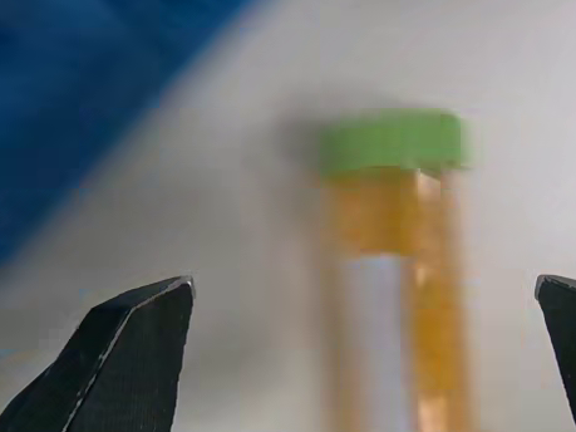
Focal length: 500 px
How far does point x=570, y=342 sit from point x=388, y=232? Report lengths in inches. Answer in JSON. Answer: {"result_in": 2}
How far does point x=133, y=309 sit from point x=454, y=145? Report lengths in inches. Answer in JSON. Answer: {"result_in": 3}
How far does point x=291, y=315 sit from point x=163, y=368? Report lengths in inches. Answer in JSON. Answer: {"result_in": 2}
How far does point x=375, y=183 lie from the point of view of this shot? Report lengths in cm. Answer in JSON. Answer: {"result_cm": 12}
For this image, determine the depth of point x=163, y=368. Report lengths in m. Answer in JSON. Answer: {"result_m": 0.08}
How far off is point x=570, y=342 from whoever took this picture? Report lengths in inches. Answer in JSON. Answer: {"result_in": 3}
